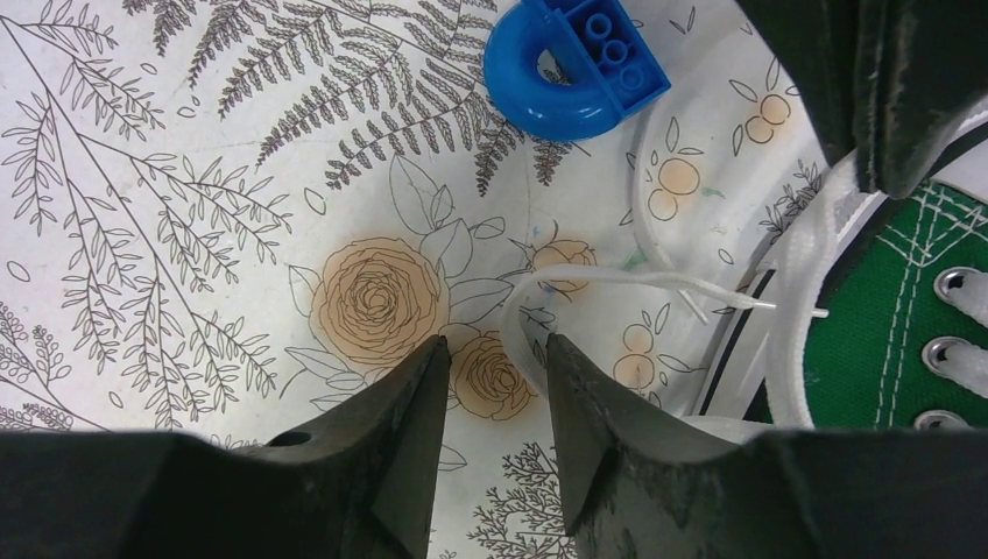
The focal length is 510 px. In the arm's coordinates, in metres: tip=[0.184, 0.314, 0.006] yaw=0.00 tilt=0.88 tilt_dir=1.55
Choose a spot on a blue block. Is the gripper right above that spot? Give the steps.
Blue block: pixel (581, 29)
Where the gripper would land: (496, 345)
Offset right in the picture: about 0.023 m
Offset up in the picture: about 0.086 m
Picture right, in the arm's axes = (cos(yaw), sin(yaw)) = (cos(0.00), sin(0.00)) = (1.000, 0.000)
Picture up, in the arm's axes = (-sin(yaw), cos(yaw)) = (0.000, 1.000)
Move = offset right * picture right + offset up * picture up = 0.023 * (1.000, 0.000) + 0.086 * (0.000, 1.000) = (0.023, 0.086) m
New position = tip + move = (0.184, 0.314) + (0.023, 0.086) = (0.207, 0.400) m
Length of the move = sqrt(0.023^2 + 0.086^2) = 0.089 m
Lined up (within 0.02 m)? 0.089 >= 0.02, so no
